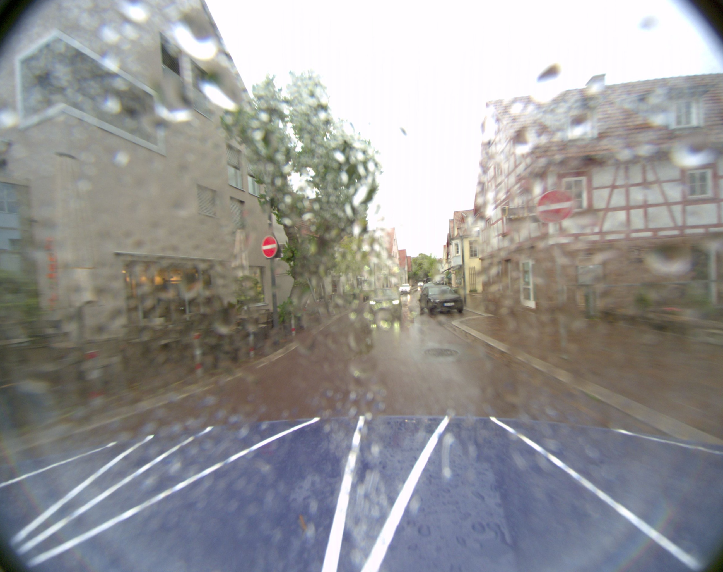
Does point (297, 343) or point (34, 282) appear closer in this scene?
point (297, 343)

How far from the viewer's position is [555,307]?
932 centimetres

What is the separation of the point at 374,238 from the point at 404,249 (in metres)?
30.2

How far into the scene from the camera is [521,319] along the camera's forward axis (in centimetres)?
999

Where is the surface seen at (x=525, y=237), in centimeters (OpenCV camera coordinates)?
(699, -222, 1092)

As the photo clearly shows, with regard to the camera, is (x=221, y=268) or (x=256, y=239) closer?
(x=221, y=268)

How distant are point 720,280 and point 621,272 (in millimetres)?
3122

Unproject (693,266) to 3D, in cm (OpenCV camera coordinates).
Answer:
(1280, -88, 985)

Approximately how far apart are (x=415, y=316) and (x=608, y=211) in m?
8.55

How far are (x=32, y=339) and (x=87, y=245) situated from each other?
20.9 feet

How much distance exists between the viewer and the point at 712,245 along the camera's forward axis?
8662 mm

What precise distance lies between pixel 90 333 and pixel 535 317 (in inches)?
618

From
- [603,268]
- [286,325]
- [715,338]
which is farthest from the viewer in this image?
[603,268]

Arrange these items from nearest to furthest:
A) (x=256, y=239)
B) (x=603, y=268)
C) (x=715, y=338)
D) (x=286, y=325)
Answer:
1. (x=715, y=338)
2. (x=286, y=325)
3. (x=603, y=268)
4. (x=256, y=239)

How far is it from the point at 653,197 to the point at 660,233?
4.20ft

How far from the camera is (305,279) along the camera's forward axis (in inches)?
520

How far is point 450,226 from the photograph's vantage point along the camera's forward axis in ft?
135

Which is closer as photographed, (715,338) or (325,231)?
(715,338)

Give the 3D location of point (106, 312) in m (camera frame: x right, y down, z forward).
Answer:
(-8.52, 0.79, 8.46)

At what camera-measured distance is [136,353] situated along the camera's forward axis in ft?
19.4

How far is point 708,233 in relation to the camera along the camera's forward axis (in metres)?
8.72

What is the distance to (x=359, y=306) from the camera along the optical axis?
20.3m

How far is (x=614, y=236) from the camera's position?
9035 mm
